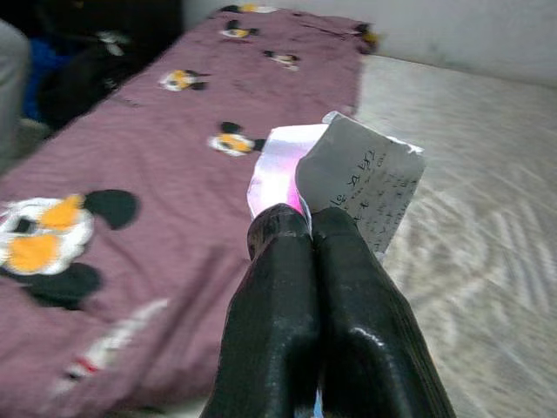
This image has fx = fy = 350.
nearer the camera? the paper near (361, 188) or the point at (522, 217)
The paper near (361, 188)

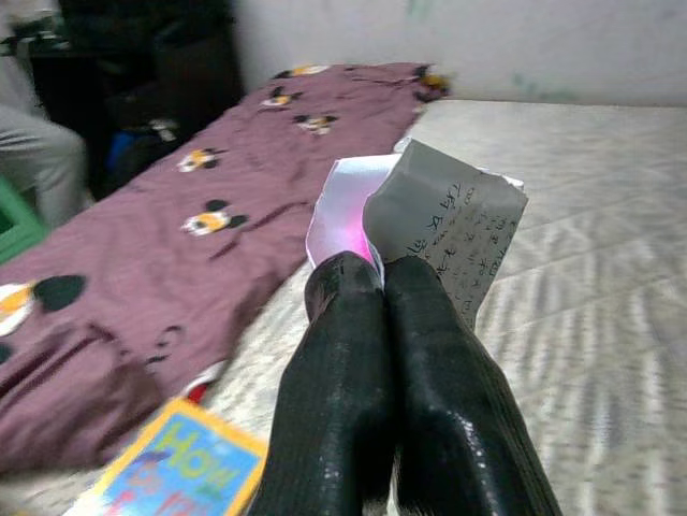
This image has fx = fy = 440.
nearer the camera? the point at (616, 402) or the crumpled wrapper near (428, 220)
The crumpled wrapper near (428, 220)

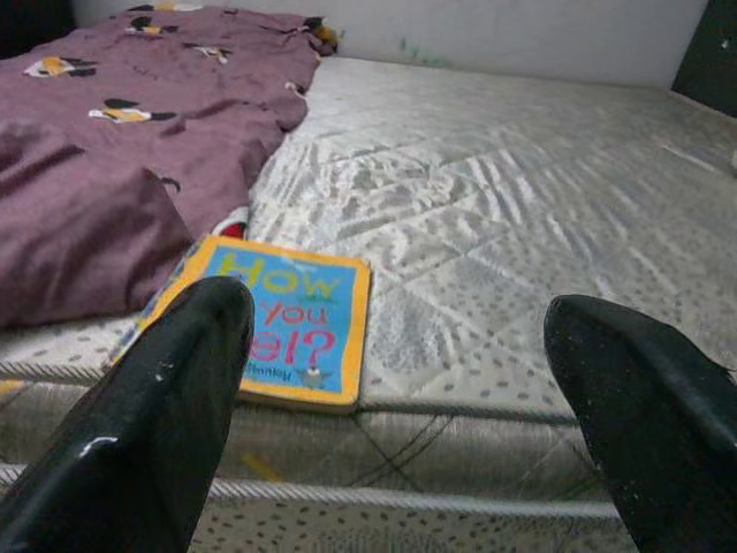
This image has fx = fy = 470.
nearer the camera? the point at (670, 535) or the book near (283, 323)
The point at (670, 535)

